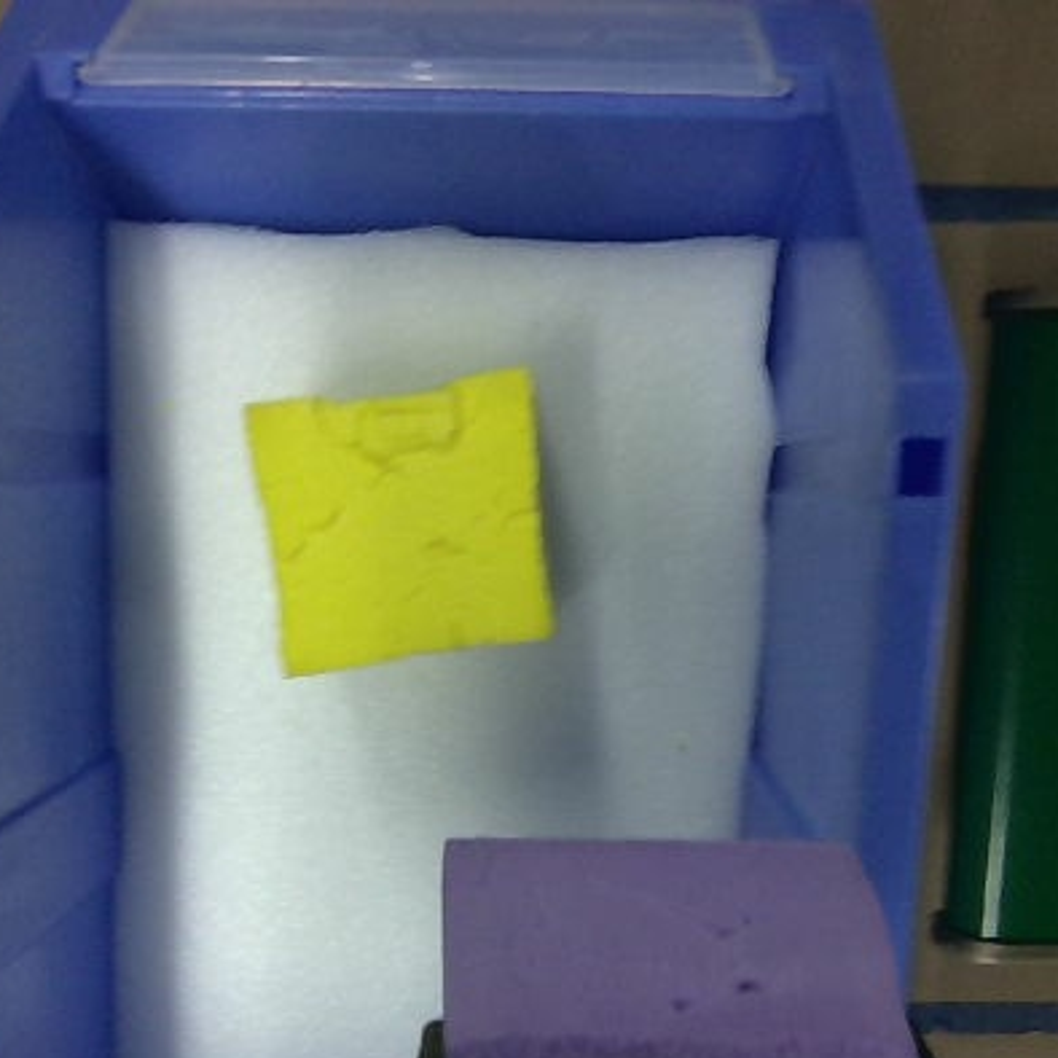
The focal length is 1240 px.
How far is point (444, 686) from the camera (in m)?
0.33
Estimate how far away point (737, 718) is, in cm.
32.9
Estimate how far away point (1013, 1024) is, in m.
0.39
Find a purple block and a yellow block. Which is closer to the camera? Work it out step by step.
Purple block: pixel (683, 1048), depth ≈ 13.0 cm
Yellow block: pixel (404, 508), depth ≈ 29.7 cm
Compare the depths: 13.0 < 29.7
Closer to the camera: purple block
